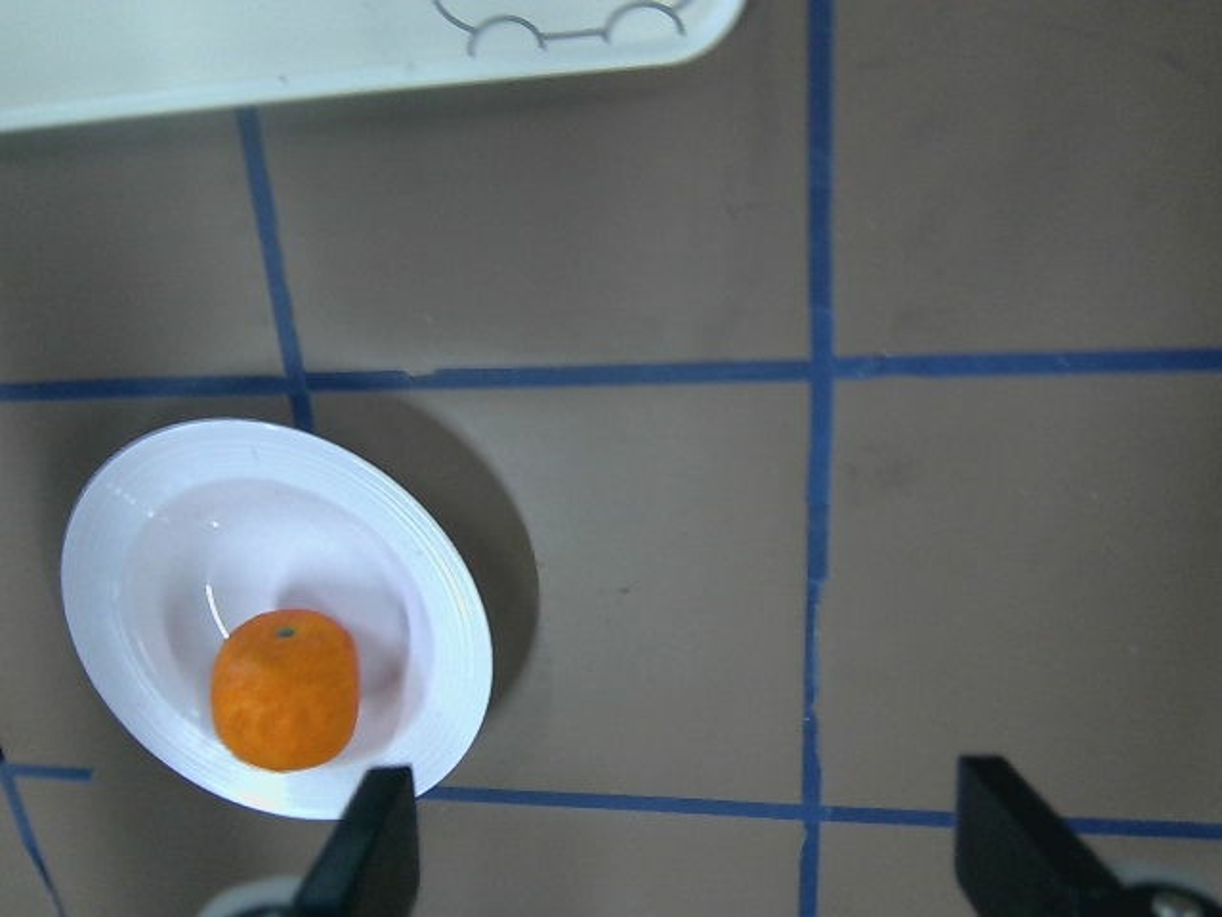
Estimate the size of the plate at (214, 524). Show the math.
Actual size: about 22.1 cm
Opposite edges: (90, 480), (460, 757)
Apparent size = sqrt((460 - 90)^2 + (757 - 480)^2) = 462 px
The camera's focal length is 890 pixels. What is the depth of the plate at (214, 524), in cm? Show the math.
Depth = focal length * actual size / apparent size = 890 * 22.1 / 462 = 42.6 cm
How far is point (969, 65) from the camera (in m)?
0.34
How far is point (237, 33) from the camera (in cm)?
37.0
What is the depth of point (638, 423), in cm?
40.7
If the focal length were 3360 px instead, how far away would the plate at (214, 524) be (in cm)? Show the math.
Depth = focal length * actual size / apparent size = 3360 * 22.1 / 462 = 160.7 cm
